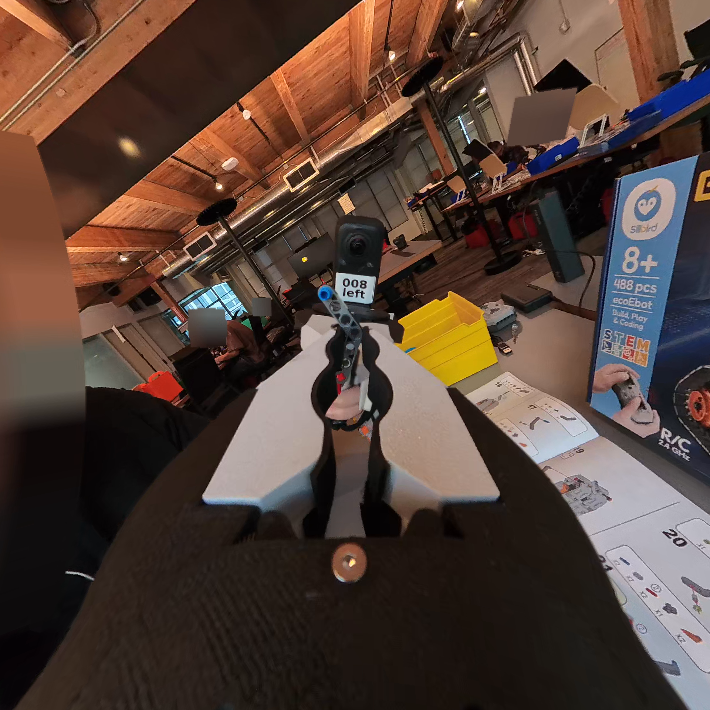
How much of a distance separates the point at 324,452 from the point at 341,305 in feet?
0.265

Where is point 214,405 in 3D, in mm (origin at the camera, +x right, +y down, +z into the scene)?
(-1181, 424, 2500)

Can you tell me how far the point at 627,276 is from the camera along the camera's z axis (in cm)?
26.0

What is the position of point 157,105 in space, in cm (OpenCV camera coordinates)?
(-154.9, -195.9, 233.9)

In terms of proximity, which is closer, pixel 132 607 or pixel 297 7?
pixel 132 607

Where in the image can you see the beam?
(344, 323)

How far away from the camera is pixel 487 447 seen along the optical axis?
75mm

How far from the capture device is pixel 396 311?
6.046 feet

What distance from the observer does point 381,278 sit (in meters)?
1.720

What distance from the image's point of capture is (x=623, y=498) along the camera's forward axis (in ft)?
0.828

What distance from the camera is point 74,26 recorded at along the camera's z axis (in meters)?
2.145

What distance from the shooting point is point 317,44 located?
4.026m

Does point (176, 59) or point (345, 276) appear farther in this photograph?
point (176, 59)

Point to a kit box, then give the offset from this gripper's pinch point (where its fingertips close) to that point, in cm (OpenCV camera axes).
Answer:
[653, 307], offset (24.4, -2.5, 8.9)

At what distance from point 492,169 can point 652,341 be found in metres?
3.629

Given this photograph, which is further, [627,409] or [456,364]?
[456,364]

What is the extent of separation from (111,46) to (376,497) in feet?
11.617

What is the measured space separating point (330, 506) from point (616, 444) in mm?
360

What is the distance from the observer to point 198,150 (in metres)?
4.586
